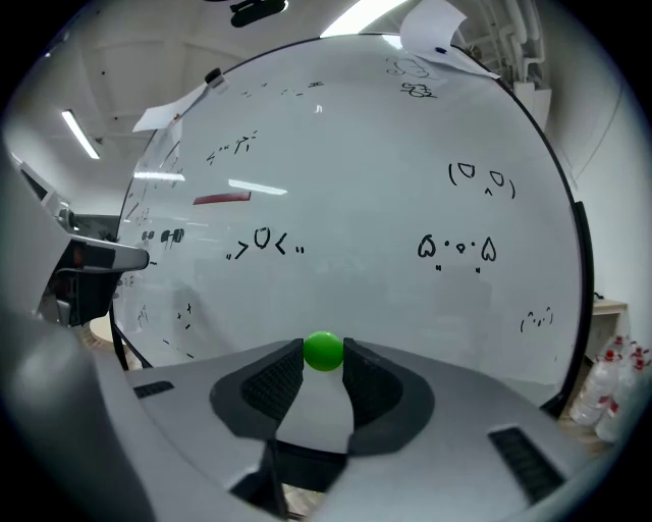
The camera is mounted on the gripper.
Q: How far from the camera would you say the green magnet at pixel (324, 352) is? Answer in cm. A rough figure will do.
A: 10 centimetres.
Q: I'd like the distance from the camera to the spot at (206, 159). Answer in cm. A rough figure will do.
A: 17 centimetres.
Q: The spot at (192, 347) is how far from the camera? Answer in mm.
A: 144 millimetres.
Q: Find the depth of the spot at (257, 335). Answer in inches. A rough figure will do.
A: 5 inches.
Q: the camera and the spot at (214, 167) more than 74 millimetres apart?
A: Yes.
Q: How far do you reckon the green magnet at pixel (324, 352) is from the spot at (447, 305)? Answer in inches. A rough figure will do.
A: 4 inches.
